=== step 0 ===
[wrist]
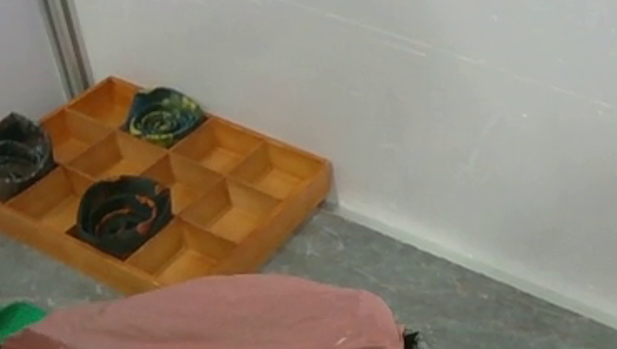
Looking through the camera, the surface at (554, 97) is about 67 cm away.
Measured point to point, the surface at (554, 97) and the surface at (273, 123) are 36 cm apart.
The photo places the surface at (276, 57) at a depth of 85 cm.
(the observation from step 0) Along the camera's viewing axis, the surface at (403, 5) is 72 cm out.
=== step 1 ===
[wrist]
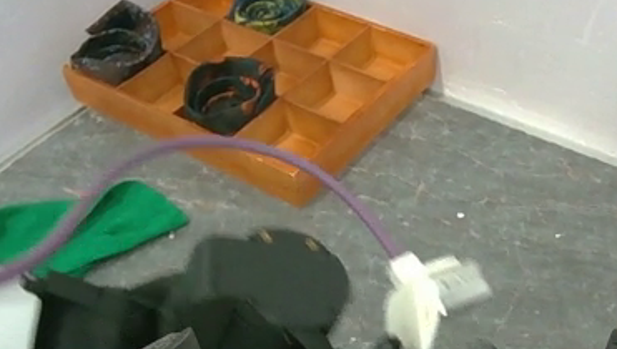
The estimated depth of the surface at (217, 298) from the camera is 30 cm.
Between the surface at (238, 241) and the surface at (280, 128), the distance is 50 cm.
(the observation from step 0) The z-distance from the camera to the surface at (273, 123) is 91 cm.
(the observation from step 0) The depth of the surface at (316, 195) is 88 cm.
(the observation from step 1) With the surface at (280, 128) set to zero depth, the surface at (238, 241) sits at -49 cm.
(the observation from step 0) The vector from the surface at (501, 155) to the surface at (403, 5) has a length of 18 cm.
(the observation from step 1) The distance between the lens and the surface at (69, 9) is 94 cm.
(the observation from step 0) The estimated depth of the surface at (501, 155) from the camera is 74 cm.
